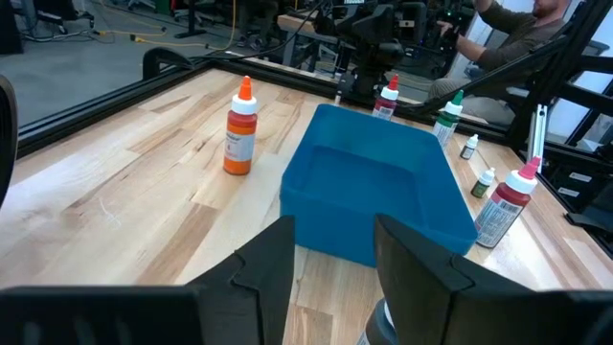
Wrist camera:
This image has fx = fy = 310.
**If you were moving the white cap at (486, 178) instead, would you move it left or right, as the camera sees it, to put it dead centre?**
left

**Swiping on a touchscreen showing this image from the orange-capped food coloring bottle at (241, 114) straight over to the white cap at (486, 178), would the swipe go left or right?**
right

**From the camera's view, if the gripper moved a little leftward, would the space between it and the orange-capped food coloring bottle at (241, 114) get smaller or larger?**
smaller

